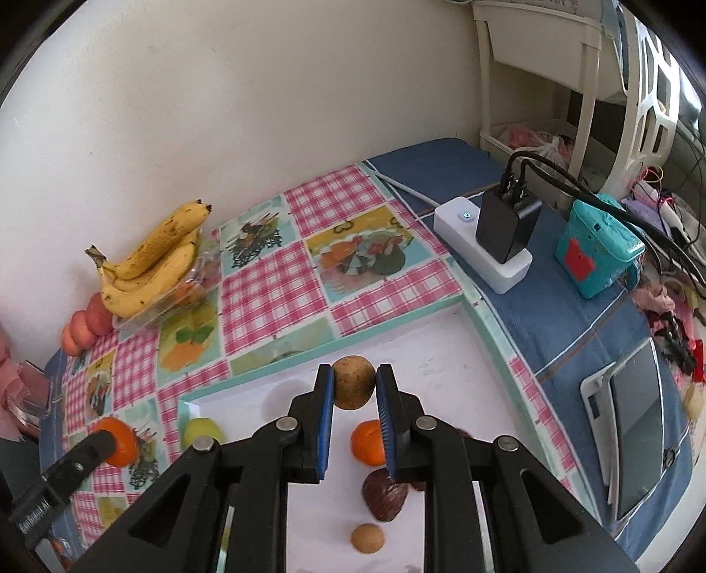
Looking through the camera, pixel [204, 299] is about thirteen inches away.
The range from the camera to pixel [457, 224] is ten inches.
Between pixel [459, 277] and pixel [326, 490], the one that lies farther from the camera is pixel [459, 277].
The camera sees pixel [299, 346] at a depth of ten inches.
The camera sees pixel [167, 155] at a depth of eleven inches.
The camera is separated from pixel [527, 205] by seven inches.
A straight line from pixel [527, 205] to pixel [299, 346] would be nine inches long.
